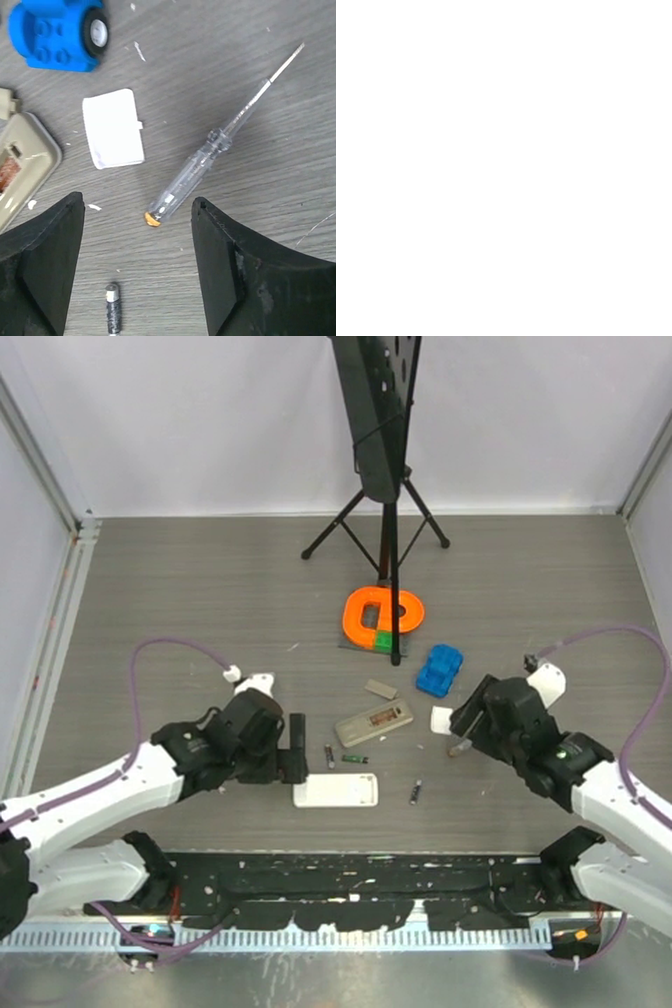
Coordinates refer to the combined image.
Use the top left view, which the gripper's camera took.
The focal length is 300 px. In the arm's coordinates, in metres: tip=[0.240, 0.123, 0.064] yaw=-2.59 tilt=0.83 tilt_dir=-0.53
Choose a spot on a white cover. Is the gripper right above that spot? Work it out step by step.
White cover: pixel (113, 137)
Going straight down, the gripper lands at: (169, 186)
Error right in the image ~ -0.042 m
Error up in the image ~ 0.028 m
Image right, in the arm's axes = (cos(yaw), sin(yaw)) = (cos(-2.59), sin(-2.59)) = (-0.852, -0.524)
Image up, in the arm's axes = (-sin(yaw), cos(yaw)) = (0.524, -0.852)
Move = error right * image right + error up * image up = -0.042 * (-0.852, -0.524) + 0.028 * (0.524, -0.852) = (0.050, -0.002) m
Goal = tip + move = (0.240, 0.123) + (0.050, -0.002) = (0.290, 0.121) m
Distance to move = sqrt(0.050**2 + (-0.002)**2) = 0.050 m
Lined up (within 0.02 m)? 0.050 >= 0.02, so no
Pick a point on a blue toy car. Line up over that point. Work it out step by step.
Blue toy car: pixel (57, 29)
Going straight down, the gripper lands at: (169, 186)
Error right in the image ~ -0.068 m
Error up in the image ~ 0.096 m
Image right, in the arm's axes = (cos(yaw), sin(yaw)) = (cos(-2.59), sin(-2.59)) = (-0.852, -0.524)
Image up, in the arm's axes = (-sin(yaw), cos(yaw)) = (0.524, -0.852)
Move = error right * image right + error up * image up = -0.068 * (-0.852, -0.524) + 0.096 * (0.524, -0.852) = (0.108, -0.046) m
Goal = tip + move = (0.240, 0.123) + (0.108, -0.046) = (0.348, 0.077) m
Distance to move = sqrt(0.108**2 + (-0.046)**2) = 0.117 m
Lined up already (within 0.02 m)? 0.117 >= 0.02, so no
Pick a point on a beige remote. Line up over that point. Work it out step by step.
Beige remote: pixel (8, 176)
Going straight down, the gripper lands at: (169, 186)
Error right in the image ~ -0.134 m
Error up in the image ~ -0.004 m
Image right, in the arm's axes = (cos(yaw), sin(yaw)) = (cos(-2.59), sin(-2.59)) = (-0.852, -0.524)
Image up, in the arm's axes = (-sin(yaw), cos(yaw)) = (0.524, -0.852)
Move = error right * image right + error up * image up = -0.134 * (-0.852, -0.524) + (-0.004) * (0.524, -0.852) = (0.112, 0.074) m
Goal = tip + move = (0.240, 0.123) + (0.112, 0.074) = (0.352, 0.197) m
Distance to move = sqrt(0.112**2 + 0.074**2) = 0.134 m
Lined up already (within 0.02 m)? 0.134 >= 0.02, so no
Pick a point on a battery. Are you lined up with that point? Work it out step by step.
Battery: pixel (113, 317)
Going straight down, the gripper lands at: (169, 186)
Error right in the image ~ -0.044 m
Error up in the image ~ -0.107 m
Image right, in the arm's axes = (cos(yaw), sin(yaw)) = (cos(-2.59), sin(-2.59)) = (-0.852, -0.524)
Image up, in the arm's axes = (-sin(yaw), cos(yaw)) = (0.524, -0.852)
Move = error right * image right + error up * image up = -0.044 * (-0.852, -0.524) + (-0.107) * (0.524, -0.852) = (-0.019, 0.114) m
Goal = tip + move = (0.240, 0.123) + (-0.019, 0.114) = (0.221, 0.237) m
Distance to move = sqrt((-0.019)**2 + 0.114**2) = 0.116 m
Lined up (within 0.02 m)? 0.116 >= 0.02, so no
